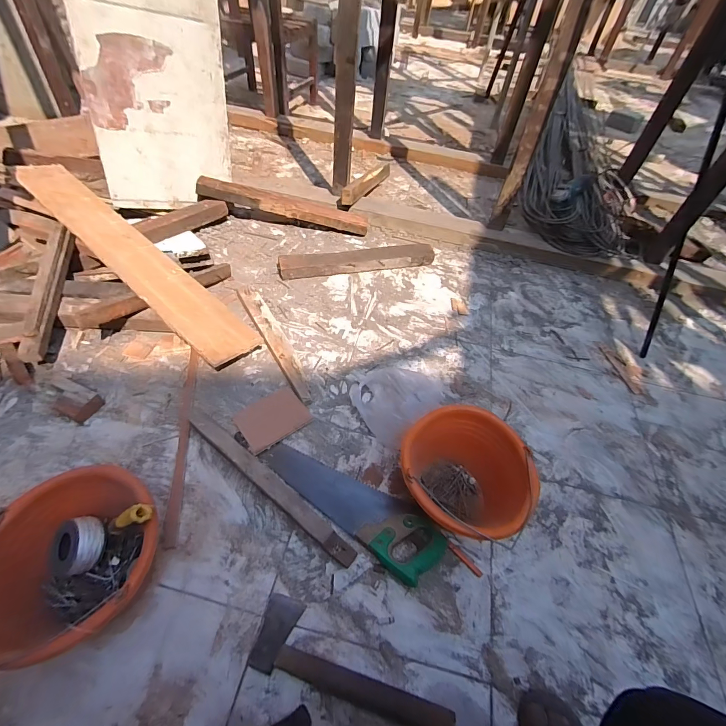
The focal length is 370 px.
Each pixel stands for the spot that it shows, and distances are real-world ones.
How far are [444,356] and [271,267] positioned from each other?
668 mm

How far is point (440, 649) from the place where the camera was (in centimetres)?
63.0

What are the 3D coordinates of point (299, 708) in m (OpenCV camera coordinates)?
(-0.097, 0.527, 0.562)

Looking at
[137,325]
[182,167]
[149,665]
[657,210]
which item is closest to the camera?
[149,665]

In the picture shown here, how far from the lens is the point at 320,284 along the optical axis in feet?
4.076

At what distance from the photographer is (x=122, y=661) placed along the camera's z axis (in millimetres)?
592

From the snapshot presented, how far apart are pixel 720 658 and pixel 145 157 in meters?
1.913

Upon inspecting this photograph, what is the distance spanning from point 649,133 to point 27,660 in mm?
2513

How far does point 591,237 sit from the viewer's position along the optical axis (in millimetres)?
1385

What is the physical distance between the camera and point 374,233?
4.833 ft

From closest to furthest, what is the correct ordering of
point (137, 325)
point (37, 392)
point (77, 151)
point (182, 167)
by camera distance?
point (37, 392) < point (137, 325) < point (182, 167) < point (77, 151)

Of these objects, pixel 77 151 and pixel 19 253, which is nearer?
pixel 19 253

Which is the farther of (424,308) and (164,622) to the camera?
(424,308)

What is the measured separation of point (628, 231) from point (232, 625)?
1824 mm

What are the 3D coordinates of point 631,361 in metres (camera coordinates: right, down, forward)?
(0.799, -0.006, 1.100)

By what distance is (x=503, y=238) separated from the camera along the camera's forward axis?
56.88 inches

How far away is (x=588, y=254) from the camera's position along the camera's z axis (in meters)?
1.391

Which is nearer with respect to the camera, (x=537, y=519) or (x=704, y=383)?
(x=537, y=519)

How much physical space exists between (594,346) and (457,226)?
67.8 cm

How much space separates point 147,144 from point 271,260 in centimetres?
55.6

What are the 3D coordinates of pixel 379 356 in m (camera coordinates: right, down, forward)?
(0.047, -0.020, 1.063)

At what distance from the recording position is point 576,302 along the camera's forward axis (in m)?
1.281

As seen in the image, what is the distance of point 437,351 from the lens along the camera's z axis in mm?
1087
